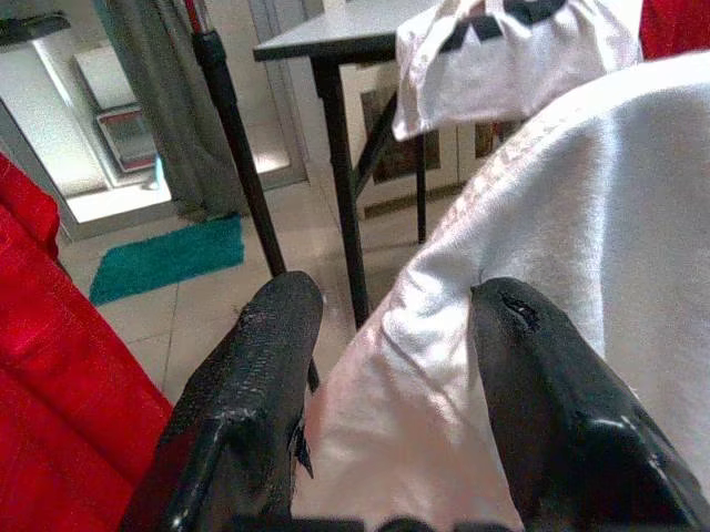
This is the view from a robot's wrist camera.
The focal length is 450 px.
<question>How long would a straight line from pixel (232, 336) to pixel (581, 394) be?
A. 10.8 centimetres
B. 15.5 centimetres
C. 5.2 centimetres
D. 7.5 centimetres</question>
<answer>C</answer>
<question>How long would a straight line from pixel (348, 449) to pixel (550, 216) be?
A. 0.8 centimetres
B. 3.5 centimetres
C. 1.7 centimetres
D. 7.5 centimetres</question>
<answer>D</answer>
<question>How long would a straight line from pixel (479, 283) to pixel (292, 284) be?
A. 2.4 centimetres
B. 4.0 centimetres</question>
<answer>B</answer>
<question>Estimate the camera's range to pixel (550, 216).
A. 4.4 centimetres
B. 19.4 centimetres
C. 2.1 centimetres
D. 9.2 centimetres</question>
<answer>D</answer>
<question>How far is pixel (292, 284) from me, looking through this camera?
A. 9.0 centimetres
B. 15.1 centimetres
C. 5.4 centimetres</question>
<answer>A</answer>
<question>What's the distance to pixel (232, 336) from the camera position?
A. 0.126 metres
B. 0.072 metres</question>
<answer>B</answer>
